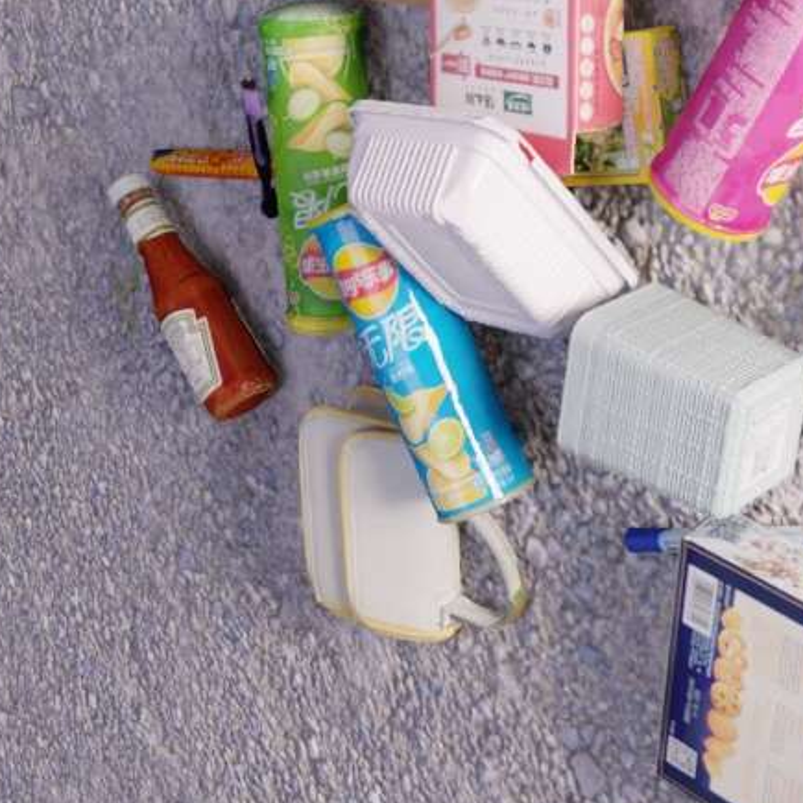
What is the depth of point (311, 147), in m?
1.108
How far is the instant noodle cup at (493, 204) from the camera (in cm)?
99.3
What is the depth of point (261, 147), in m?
1.162
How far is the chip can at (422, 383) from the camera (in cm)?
107.9
